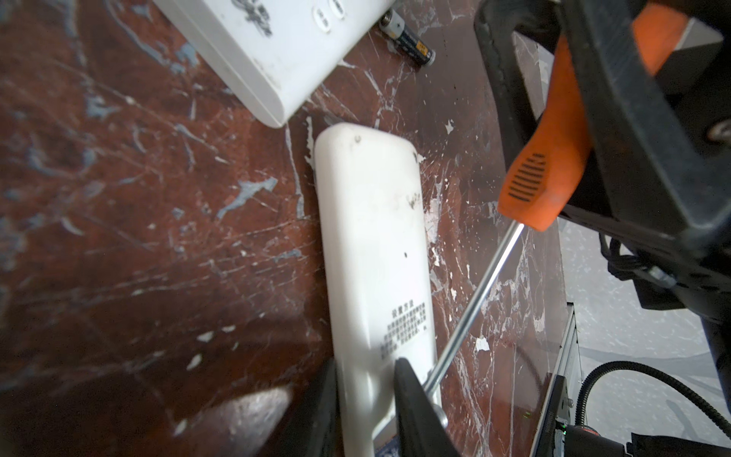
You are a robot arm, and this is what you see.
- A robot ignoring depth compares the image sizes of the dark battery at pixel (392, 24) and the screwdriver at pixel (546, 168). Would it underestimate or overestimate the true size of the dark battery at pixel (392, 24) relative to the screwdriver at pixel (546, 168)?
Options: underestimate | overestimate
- underestimate
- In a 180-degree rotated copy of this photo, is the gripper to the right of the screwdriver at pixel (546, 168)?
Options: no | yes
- yes
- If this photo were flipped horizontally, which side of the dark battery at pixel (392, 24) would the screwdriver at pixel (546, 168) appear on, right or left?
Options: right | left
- left
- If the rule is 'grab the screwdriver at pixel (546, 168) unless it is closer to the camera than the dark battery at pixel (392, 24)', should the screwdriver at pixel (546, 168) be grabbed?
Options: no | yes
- no
